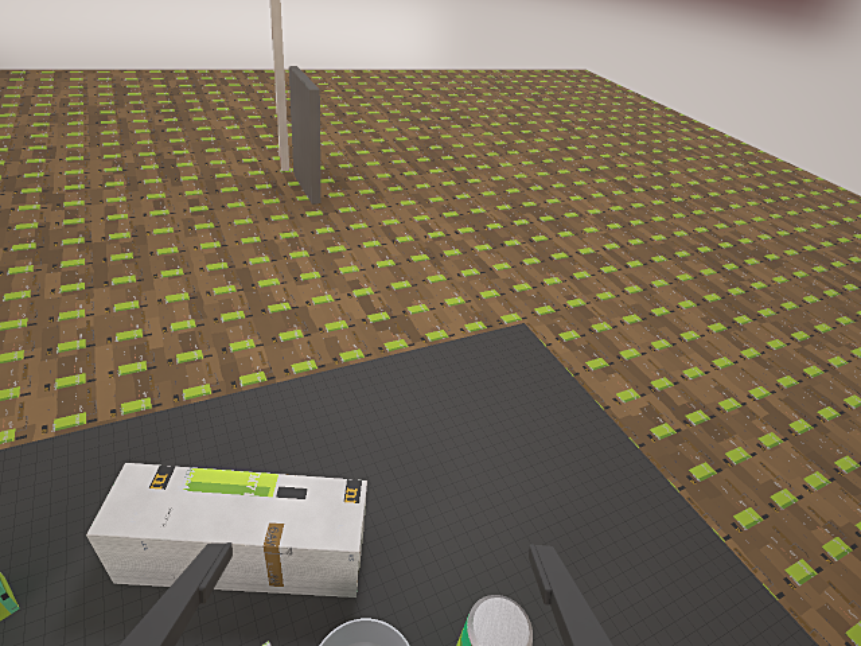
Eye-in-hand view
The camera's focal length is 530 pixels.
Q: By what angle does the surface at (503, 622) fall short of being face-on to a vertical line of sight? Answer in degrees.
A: 0
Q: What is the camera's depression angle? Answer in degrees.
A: 39
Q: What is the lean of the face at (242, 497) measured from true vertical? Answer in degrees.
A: 90
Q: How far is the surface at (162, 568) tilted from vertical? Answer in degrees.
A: 0
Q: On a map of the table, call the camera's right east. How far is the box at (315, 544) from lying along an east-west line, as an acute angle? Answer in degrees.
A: 0
